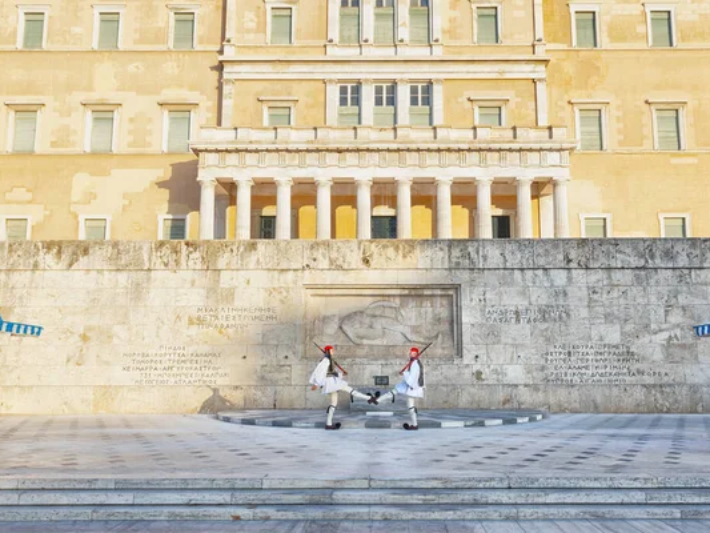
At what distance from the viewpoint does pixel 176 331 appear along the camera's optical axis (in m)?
17.1

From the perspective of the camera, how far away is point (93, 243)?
17627 mm

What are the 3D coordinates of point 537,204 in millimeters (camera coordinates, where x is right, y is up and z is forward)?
(10278, 3486, 36038)

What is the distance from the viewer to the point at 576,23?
39259 millimetres

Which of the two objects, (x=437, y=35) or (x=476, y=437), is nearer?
(x=476, y=437)

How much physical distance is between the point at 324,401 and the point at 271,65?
26.9 meters

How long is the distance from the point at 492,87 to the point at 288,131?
12.6 metres

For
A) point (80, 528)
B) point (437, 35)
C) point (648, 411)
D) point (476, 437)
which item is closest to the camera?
point (80, 528)

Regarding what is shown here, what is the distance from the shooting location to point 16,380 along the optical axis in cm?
1689

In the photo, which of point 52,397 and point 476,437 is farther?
point 52,397

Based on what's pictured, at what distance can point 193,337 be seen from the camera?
17110mm

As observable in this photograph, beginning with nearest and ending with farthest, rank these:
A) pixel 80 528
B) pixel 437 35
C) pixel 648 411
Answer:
pixel 80 528 → pixel 648 411 → pixel 437 35

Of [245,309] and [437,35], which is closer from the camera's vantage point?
[245,309]

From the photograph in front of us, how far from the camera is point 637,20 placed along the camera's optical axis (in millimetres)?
38999

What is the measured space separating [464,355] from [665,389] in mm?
5178

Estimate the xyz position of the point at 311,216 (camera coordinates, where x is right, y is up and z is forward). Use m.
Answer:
(-2.48, 2.83, 36.62)

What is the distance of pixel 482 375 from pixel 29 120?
33761mm

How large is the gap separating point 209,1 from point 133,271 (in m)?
27.9

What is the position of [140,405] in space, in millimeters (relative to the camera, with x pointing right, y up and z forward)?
(-5501, -3575, 16724)

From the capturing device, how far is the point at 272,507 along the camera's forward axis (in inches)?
285

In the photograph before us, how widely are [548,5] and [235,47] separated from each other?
63.7 ft

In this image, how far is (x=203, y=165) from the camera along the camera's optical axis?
3402cm

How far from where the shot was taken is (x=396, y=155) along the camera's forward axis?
33.9 metres
